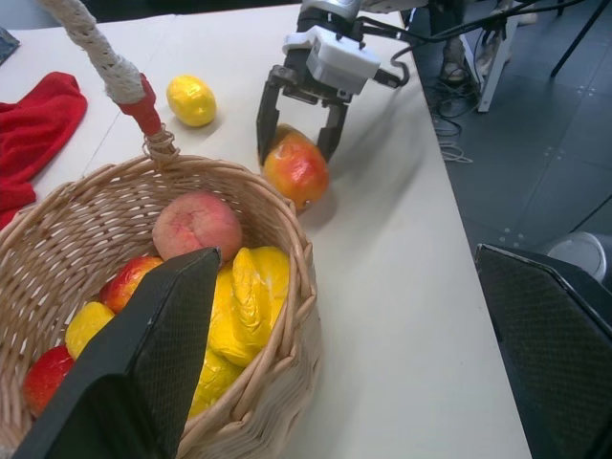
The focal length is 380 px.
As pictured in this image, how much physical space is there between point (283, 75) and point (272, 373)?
237mm

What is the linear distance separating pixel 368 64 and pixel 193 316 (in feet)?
0.822

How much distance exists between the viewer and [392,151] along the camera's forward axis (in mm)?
402

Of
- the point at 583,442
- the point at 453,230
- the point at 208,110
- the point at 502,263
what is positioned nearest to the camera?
the point at 583,442

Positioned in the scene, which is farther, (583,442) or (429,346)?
(429,346)

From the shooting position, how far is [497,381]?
255mm

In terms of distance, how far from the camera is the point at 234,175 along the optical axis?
26.5 cm

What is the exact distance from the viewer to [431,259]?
0.318 metres

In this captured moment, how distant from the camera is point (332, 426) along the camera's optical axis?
0.246 meters

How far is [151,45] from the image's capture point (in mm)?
646

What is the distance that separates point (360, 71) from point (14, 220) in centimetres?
25.2

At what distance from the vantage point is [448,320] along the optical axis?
284 millimetres

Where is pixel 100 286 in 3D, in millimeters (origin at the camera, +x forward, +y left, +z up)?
(284, 156, -42)

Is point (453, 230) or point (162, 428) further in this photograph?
point (453, 230)

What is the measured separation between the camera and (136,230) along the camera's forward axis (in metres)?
0.291

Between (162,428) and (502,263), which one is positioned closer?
(162,428)

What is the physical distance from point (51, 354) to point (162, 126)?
0.162m

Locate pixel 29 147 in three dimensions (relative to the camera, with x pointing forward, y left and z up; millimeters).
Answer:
(434, 324, 97)

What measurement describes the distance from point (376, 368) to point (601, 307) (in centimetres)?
22.0

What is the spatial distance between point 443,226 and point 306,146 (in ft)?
0.469

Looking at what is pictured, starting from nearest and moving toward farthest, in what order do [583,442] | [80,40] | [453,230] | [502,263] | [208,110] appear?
[583,442]
[502,263]
[80,40]
[453,230]
[208,110]

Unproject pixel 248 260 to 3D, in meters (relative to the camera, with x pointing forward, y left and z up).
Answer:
(0.243, 0.037, -0.019)

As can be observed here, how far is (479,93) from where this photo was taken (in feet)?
4.805
